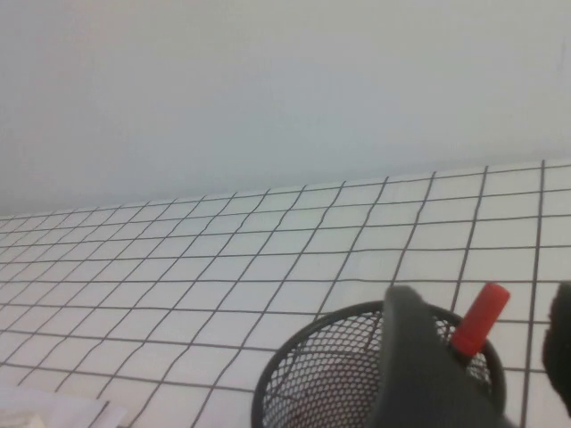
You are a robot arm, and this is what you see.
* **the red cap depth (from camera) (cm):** 19.8
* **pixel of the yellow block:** No yellow block visible
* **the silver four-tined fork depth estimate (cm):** Not visible
